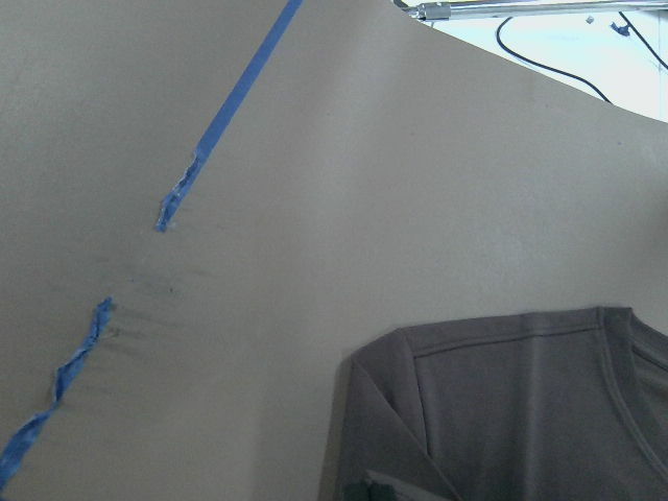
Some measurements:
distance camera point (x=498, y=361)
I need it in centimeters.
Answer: 27.9 cm from the camera.
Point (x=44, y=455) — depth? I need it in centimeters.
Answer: It's 21.6 cm away.
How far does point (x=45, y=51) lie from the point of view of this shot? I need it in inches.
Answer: Point (x=45, y=51) sits about 12.2 in away.
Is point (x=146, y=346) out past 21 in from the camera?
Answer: no
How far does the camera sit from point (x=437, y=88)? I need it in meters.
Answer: That's 0.369 m.
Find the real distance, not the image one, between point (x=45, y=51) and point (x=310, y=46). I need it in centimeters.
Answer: Close to 17.7 cm.
